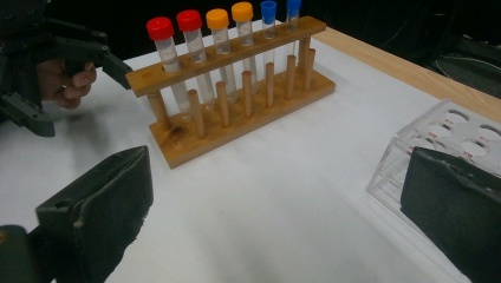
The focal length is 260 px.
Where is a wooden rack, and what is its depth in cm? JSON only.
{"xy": [187, 139], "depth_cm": 28.4}
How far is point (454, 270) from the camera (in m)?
0.191
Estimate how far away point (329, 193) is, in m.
0.243
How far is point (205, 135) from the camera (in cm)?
28.2
